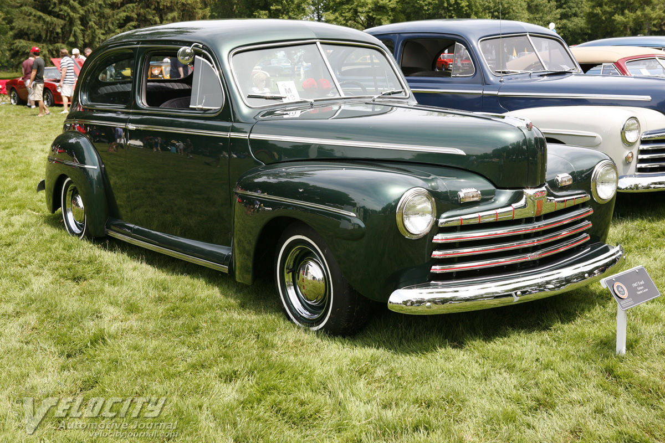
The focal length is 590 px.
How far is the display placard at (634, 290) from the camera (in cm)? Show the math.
Edge pixels: (600, 281), (660, 295)
Actual size ≈ 31.4 cm
Apparent size = √((660 - 600)² + (295 - 281)²) = 62 px
Distance = focal length · actual size / apparent size = 590 · 31.4 / 62 = 298.8 cm
